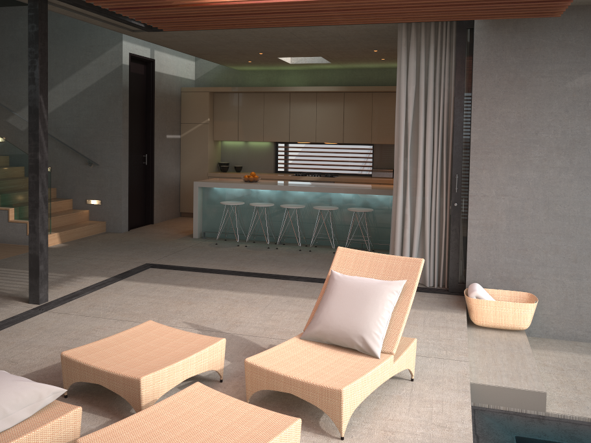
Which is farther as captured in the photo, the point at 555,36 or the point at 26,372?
the point at 555,36

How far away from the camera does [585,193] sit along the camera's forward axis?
219 inches

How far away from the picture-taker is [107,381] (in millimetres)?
3450

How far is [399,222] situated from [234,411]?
3884 mm

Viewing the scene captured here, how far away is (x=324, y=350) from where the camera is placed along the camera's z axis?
3847 millimetres

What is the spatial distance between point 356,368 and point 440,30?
407 cm

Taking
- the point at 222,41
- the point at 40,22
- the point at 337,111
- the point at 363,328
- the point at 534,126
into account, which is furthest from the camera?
the point at 337,111

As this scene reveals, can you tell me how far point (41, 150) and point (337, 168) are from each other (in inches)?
264

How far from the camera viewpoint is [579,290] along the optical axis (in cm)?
570

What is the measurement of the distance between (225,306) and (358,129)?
18.8 feet

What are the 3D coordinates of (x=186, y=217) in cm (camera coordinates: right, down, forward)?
(-215, -9, 1142)

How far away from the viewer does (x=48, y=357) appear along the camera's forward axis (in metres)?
4.33

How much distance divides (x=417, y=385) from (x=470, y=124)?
3.06 metres

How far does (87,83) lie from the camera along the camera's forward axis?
932cm

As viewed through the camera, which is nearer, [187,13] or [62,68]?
[187,13]

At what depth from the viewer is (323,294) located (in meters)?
4.14

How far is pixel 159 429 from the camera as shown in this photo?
2.80 metres

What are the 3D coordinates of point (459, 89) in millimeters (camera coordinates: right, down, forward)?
(1722, -1383, 5917)

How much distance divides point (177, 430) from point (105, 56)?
7.78 m

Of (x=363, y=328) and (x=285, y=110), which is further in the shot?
(x=285, y=110)

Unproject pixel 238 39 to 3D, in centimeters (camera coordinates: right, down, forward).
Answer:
(-77, -247, 758)

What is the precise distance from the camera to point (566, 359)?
5319 mm

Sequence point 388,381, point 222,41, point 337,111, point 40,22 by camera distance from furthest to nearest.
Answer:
point 337,111 > point 222,41 > point 40,22 > point 388,381
